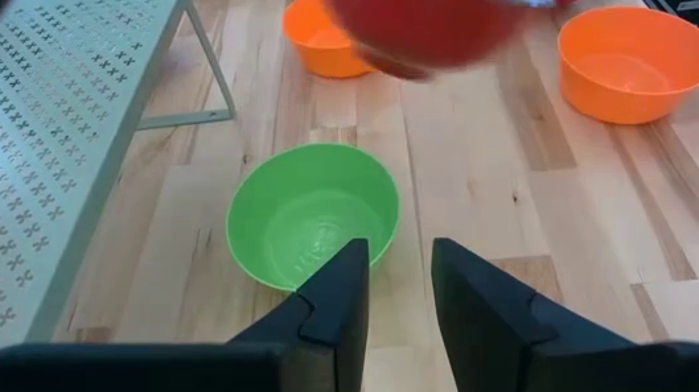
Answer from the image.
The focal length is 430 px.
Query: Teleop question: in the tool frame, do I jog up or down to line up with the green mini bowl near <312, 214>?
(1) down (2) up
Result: 1
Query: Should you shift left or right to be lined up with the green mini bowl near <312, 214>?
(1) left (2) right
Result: 1
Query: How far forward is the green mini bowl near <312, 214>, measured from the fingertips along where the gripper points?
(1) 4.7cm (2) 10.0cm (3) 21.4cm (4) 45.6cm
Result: 3
